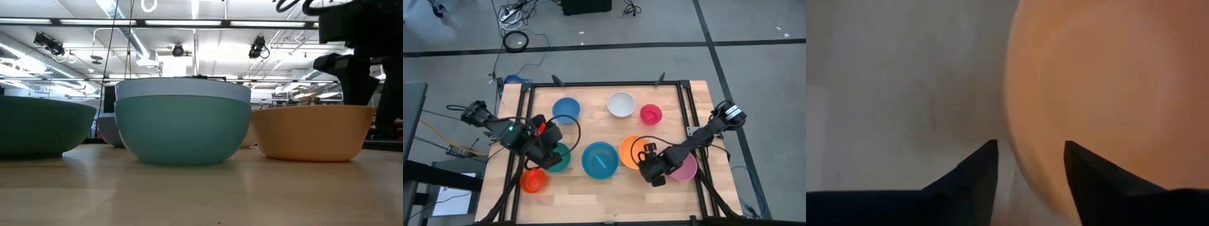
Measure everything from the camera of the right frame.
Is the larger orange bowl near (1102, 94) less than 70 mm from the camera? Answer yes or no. no
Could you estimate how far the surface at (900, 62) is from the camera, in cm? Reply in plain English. Looking through the camera, the surface at (900, 62) is about 13.1 cm away.
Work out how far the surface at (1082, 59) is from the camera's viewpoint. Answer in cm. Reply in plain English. The surface at (1082, 59) appears at a camera distance of 14.3 cm.
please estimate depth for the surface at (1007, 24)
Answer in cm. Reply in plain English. The z-distance from the camera to the surface at (1007, 24) is 13.9 cm.
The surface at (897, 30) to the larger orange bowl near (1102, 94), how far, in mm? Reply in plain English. The straight-line distance between the surface at (897, 30) and the larger orange bowl near (1102, 94) is 146 mm.
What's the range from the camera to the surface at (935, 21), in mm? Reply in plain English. From the viewpoint of this photo, the surface at (935, 21) is 131 mm away.
